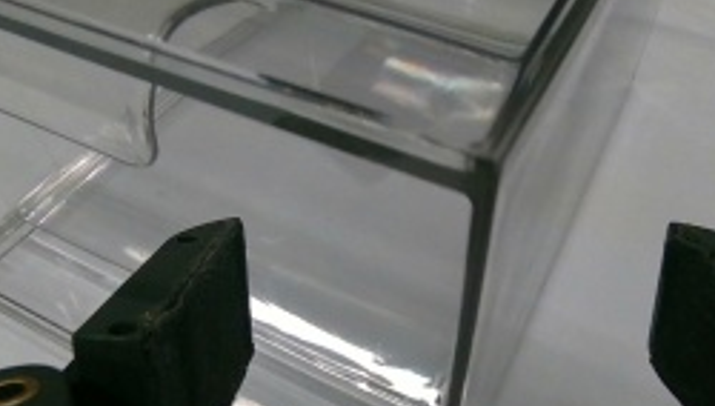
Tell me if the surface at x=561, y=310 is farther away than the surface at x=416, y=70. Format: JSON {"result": false}
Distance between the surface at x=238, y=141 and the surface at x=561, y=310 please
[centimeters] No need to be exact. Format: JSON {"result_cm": 12}
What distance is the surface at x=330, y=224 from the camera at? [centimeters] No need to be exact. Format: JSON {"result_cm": 19}
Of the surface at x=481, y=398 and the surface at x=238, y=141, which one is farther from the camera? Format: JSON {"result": "surface at x=238, y=141"}
